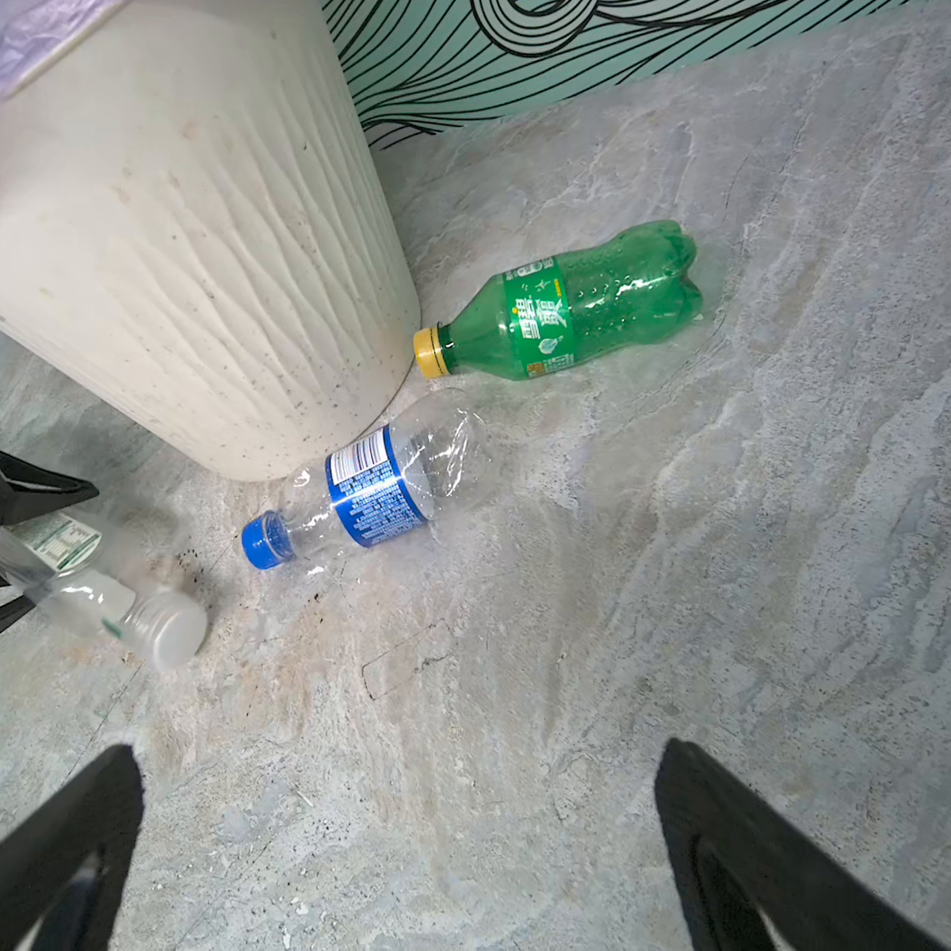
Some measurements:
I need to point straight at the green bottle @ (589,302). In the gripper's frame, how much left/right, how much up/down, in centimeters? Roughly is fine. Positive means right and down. +11, -3
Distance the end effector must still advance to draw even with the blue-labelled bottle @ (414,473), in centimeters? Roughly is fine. 19
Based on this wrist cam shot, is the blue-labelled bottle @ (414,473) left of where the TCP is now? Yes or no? No
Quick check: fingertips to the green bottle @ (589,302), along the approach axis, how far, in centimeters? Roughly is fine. 23
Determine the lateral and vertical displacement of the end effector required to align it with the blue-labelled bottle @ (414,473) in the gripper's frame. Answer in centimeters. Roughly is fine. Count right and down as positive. +1, +4
